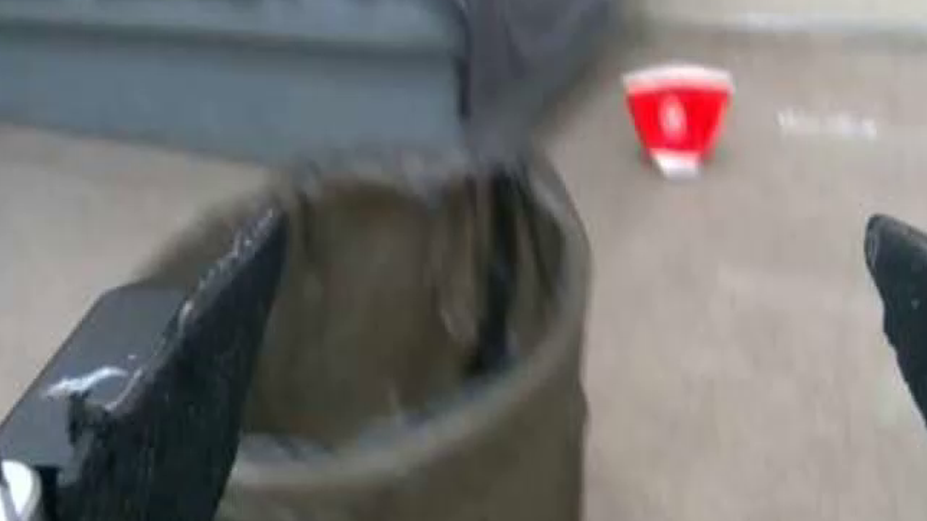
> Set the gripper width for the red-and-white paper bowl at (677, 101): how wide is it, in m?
About 0.126 meters
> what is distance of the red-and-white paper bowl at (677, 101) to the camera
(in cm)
About 101.2 centimeters
